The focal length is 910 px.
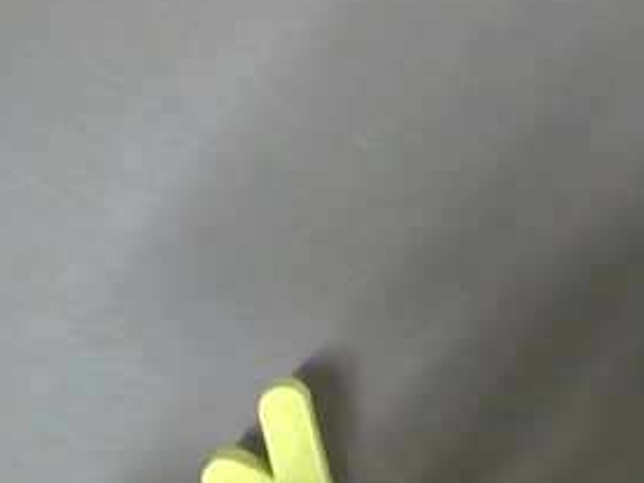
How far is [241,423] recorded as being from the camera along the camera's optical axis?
174 millimetres

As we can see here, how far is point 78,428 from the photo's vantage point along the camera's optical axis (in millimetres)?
175

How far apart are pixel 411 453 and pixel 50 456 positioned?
6.9 centimetres

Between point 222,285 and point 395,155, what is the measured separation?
0.136 ft

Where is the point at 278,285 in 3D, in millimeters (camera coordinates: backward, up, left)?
(-174, -8, 8)

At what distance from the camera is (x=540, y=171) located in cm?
17.2

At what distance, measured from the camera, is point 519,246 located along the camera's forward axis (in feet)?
0.57

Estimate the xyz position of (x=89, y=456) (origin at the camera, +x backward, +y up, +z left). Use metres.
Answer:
(-0.175, -0.041, 0.044)

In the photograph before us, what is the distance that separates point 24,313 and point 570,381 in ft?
0.35

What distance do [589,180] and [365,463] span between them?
69 millimetres

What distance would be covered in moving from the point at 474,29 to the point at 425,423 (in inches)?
2.99

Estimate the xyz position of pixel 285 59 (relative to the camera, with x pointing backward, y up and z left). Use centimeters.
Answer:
(-17.3, 3.5, 0.7)

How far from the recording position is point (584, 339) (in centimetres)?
17.2

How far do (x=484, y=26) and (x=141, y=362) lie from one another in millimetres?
92

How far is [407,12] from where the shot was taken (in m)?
0.17

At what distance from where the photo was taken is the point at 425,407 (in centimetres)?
17.3

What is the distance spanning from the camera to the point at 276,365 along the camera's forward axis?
0.17m

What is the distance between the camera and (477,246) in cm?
17.3
